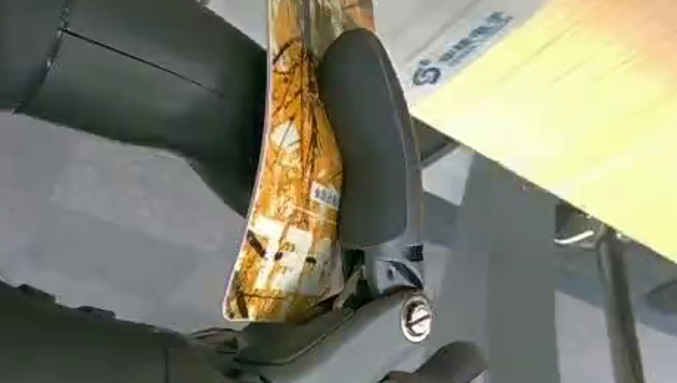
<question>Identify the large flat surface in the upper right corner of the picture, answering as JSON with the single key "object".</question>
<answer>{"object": "light wooden board or tabletop"}</answer>
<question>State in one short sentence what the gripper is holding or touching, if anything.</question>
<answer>The gripper is holding a flat orange-yellow item with a dark and white pattern.</answer>
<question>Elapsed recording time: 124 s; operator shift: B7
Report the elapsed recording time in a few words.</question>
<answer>124 s</answer>
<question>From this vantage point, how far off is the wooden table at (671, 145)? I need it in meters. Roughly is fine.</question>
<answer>About 0.27 meters</answer>
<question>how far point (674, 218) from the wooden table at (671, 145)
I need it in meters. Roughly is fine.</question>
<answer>About 0.06 meters</answer>
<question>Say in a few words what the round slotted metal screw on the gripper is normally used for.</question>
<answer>Fastening parts together</answer>
